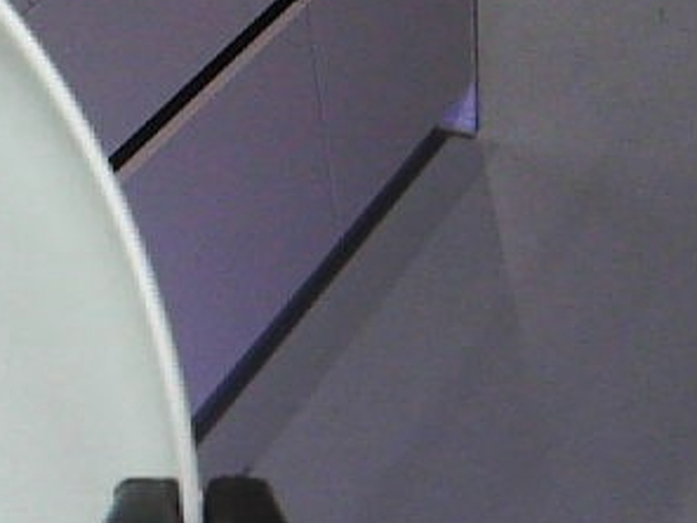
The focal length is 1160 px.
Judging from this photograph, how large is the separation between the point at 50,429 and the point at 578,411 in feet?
4.472

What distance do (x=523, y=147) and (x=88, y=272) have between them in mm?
1738

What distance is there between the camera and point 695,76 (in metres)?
1.943

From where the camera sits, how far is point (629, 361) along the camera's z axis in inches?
59.86

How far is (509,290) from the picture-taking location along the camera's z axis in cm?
163.0

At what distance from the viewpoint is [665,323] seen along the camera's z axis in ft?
5.120

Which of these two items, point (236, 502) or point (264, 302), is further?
point (264, 302)

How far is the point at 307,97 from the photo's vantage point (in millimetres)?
1388

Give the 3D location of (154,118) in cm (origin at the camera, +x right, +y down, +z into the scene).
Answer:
(-19.4, -14.3, 114.7)

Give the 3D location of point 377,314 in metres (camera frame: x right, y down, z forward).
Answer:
(0.039, 0.074, 1.621)

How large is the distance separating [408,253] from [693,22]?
711 millimetres

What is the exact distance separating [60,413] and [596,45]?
1971 mm

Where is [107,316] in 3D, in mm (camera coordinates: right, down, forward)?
(-32, 7, 152)

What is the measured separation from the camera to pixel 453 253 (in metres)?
1.699

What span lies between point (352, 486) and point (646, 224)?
59.2 centimetres

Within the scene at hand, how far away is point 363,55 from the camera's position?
1.477 meters

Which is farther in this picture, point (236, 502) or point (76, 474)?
point (76, 474)

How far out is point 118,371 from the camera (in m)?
0.152

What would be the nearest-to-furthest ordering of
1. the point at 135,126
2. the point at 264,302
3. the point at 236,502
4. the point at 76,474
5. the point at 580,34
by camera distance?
1. the point at 236,502
2. the point at 76,474
3. the point at 135,126
4. the point at 264,302
5. the point at 580,34

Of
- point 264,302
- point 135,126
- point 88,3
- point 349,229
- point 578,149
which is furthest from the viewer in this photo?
point 578,149

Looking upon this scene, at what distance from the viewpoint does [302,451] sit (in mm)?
1462

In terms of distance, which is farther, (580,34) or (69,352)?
(580,34)

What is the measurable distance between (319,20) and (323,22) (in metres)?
0.011
